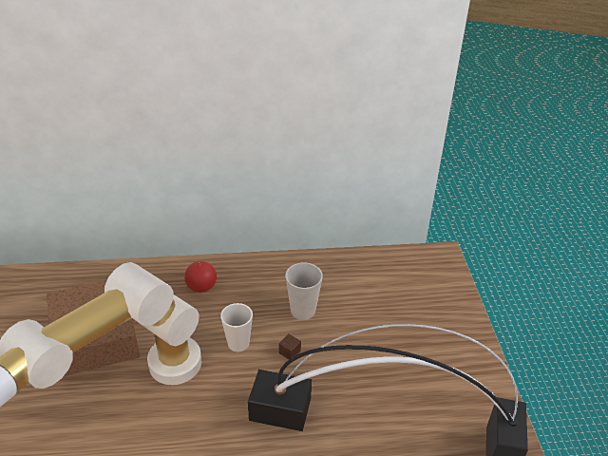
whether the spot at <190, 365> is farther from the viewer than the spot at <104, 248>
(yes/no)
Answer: No
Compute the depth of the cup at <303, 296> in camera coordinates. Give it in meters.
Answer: 1.44m
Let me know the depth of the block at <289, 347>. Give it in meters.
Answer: 1.40m
